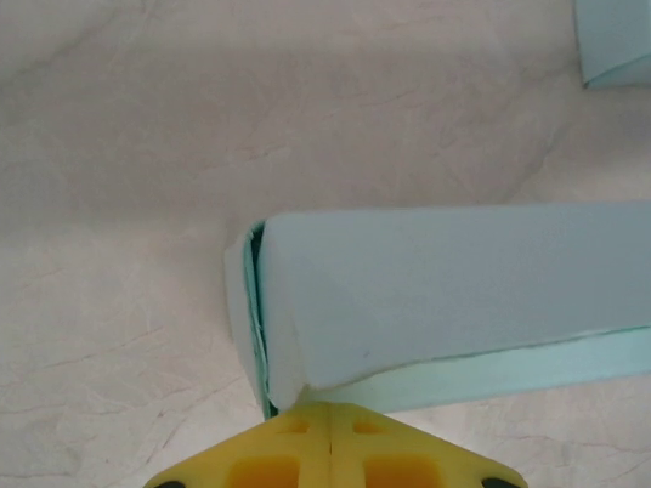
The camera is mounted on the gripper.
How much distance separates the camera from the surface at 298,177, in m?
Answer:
0.201
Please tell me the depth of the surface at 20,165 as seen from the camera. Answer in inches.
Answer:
6.9
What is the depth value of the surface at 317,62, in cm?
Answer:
20.3
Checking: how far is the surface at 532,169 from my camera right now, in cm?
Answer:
22.9
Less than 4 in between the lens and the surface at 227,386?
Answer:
no
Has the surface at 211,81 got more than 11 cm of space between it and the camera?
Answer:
yes
